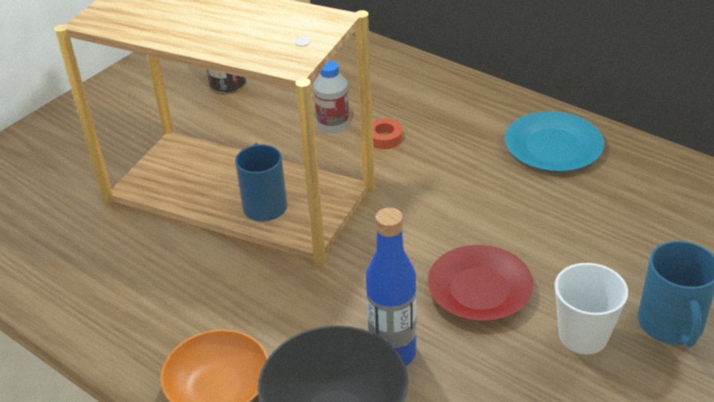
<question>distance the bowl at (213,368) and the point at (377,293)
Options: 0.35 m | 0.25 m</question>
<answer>0.25 m</answer>
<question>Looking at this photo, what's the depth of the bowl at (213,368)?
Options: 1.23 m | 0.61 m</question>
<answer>1.23 m</answer>
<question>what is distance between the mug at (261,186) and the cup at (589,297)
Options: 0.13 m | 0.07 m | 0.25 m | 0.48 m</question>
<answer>0.48 m</answer>
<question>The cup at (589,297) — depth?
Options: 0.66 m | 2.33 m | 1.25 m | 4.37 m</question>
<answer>1.25 m</answer>
